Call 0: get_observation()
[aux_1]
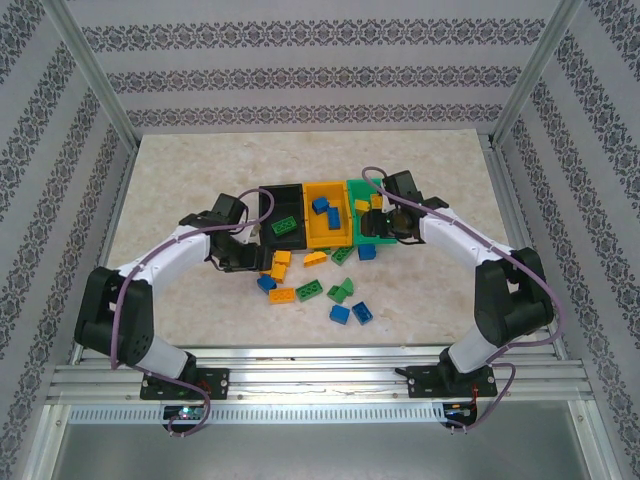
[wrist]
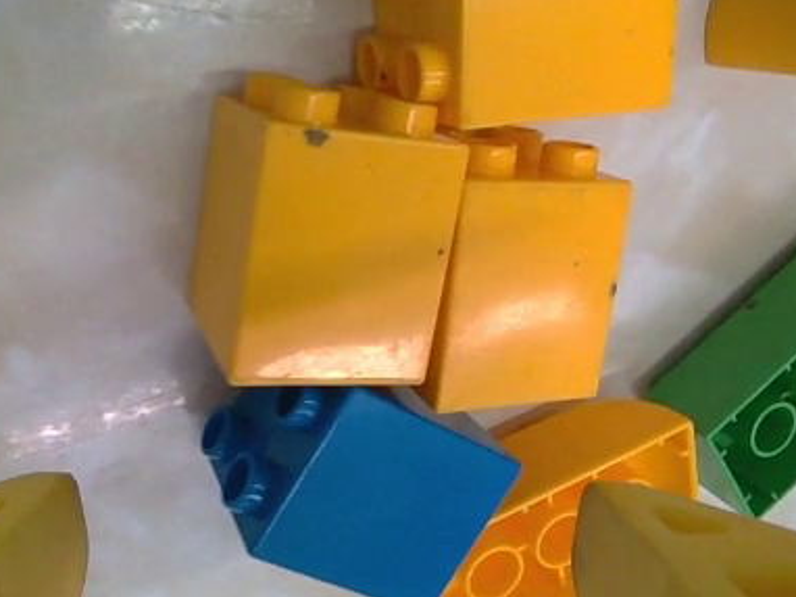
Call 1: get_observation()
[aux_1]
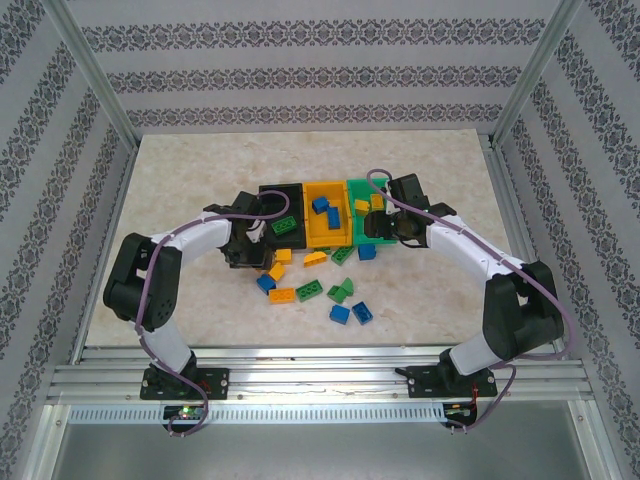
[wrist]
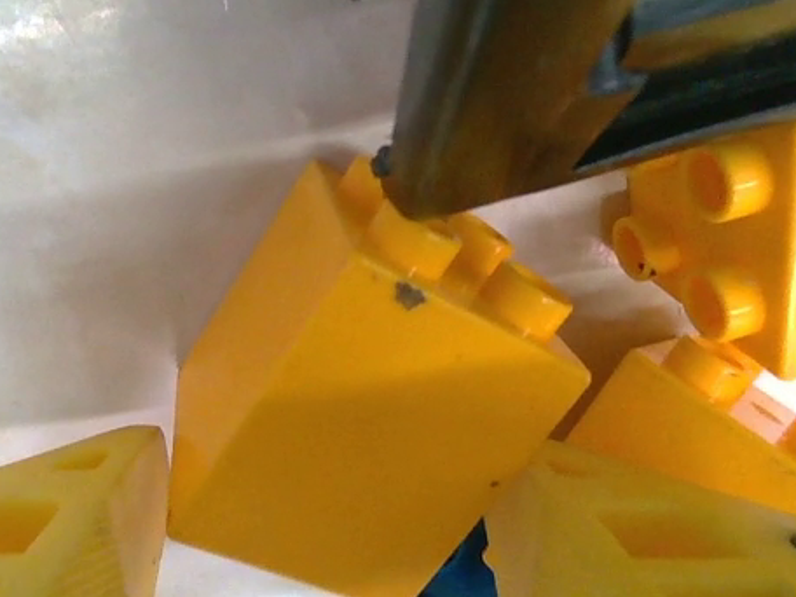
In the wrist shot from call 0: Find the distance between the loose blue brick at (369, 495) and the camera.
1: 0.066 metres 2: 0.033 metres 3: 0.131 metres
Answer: 3
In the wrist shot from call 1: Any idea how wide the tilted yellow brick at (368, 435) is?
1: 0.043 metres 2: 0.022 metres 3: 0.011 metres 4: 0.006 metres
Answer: 1
